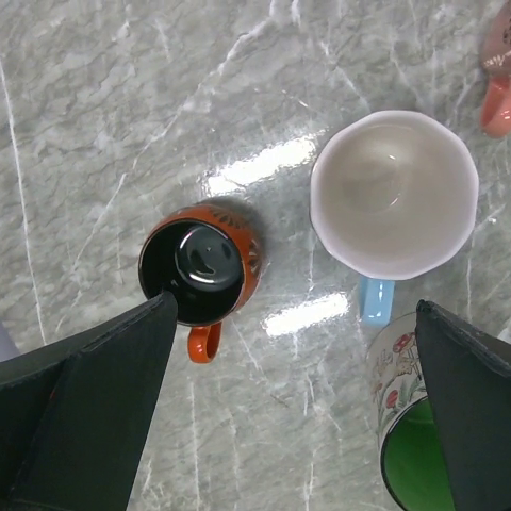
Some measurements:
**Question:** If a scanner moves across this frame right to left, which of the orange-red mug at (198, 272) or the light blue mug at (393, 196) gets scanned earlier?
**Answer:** The light blue mug.

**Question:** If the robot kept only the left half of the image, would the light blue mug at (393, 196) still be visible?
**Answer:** No.

